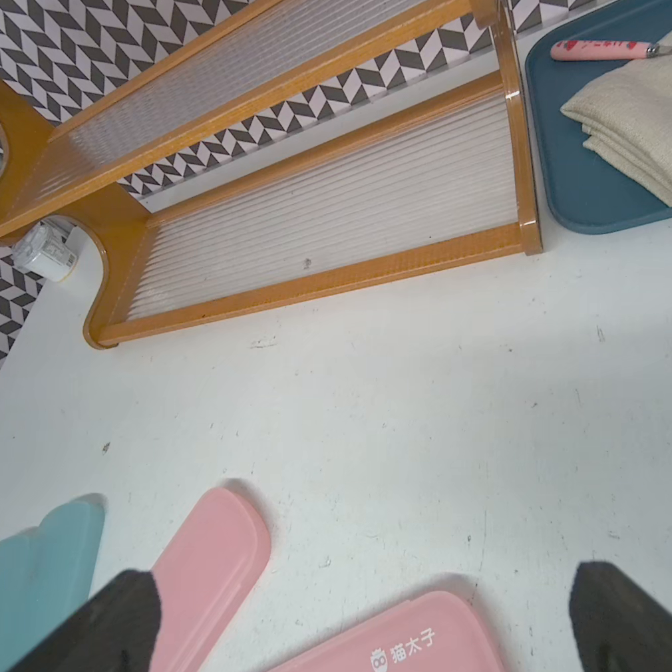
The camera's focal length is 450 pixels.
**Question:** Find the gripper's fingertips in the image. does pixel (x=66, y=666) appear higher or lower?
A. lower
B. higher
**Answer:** A

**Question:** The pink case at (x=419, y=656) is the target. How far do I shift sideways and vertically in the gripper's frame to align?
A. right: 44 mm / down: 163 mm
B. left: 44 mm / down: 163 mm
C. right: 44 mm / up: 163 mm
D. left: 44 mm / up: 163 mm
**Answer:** A

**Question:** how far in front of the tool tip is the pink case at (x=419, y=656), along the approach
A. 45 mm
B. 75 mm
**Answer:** B

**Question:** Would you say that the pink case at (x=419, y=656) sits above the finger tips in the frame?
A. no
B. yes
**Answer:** A

